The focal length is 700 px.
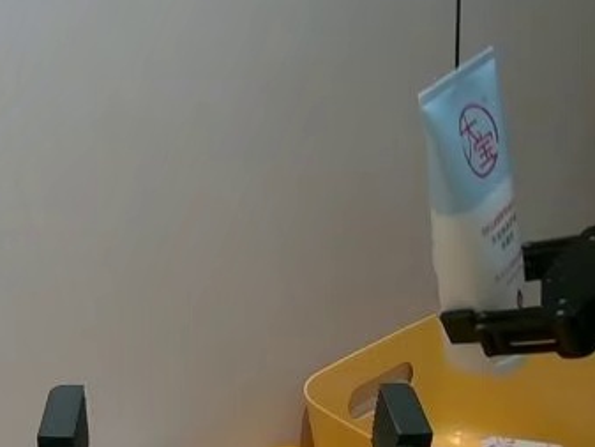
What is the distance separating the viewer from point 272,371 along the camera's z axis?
0.50 metres

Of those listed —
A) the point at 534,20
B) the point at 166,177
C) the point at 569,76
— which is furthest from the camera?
the point at 569,76

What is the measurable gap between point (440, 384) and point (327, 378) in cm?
14.4

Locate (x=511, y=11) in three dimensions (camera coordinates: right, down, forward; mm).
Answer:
(170, -169, 599)

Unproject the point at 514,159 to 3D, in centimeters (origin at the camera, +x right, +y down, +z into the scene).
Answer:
(19.0, -5.5, 64.9)

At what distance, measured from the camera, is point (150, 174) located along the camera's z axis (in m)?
0.40

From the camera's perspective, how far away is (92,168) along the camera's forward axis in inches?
14.87

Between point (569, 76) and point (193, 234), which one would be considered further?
point (569, 76)

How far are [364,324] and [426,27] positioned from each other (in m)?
0.23

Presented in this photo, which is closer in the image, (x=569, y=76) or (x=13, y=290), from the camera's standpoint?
(x=13, y=290)

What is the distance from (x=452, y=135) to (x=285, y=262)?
0.18 metres

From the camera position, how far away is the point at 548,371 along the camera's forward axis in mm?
577

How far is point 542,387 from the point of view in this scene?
0.58 meters

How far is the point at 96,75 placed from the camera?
0.37 m

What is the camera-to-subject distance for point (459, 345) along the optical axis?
15.56 inches

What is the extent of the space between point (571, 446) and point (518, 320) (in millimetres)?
274

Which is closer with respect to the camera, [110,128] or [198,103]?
[110,128]

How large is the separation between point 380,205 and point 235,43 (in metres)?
0.18

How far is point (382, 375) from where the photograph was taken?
579mm

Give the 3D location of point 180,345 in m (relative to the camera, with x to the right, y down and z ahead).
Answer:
(-0.076, 0.079, 0.442)

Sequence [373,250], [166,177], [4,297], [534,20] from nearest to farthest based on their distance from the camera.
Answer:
[4,297], [166,177], [373,250], [534,20]

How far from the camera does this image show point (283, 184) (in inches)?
18.68

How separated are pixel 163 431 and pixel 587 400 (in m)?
0.33
